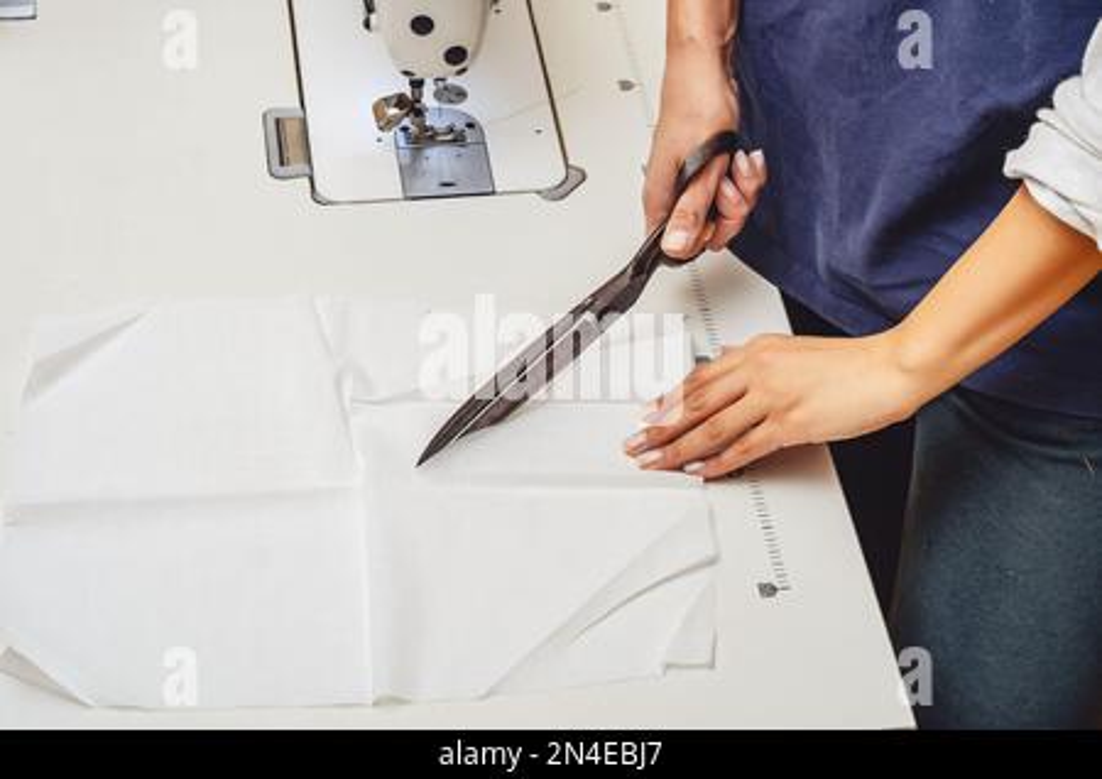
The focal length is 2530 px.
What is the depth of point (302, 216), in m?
1.58
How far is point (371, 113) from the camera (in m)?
1.64
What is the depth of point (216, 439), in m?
1.41
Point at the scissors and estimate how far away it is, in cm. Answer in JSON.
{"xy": [571, 324], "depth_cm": 147.5}
